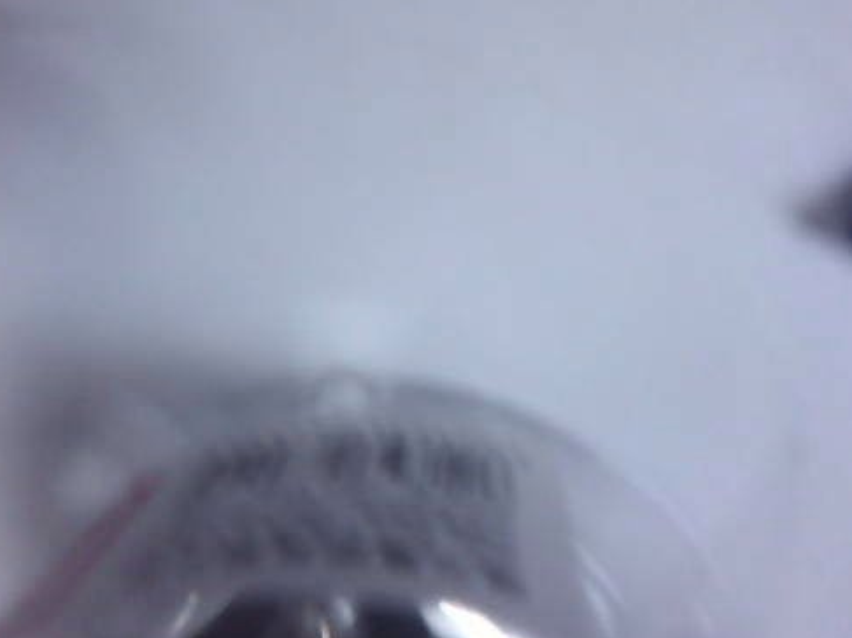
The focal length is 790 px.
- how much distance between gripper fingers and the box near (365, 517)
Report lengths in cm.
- 0.6 centimeters
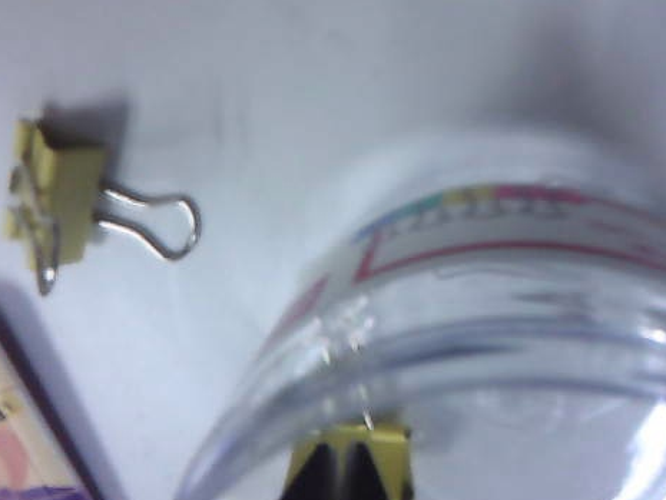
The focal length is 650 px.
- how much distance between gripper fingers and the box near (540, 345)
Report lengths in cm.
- 4.0 centimeters
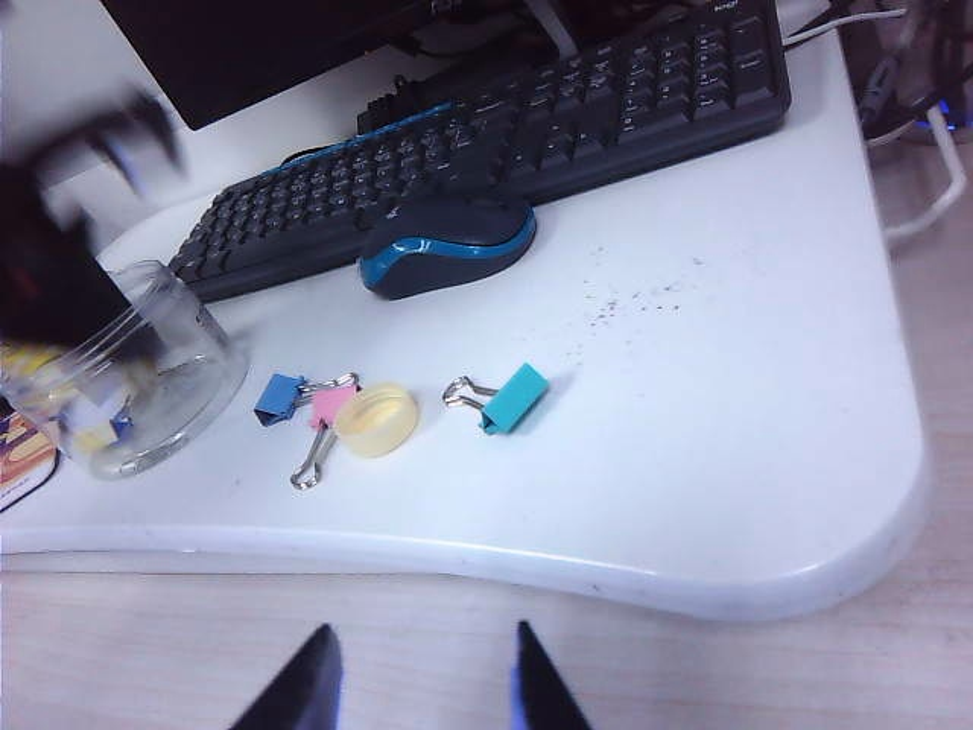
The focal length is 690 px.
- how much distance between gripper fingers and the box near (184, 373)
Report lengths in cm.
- 32.5 centimeters
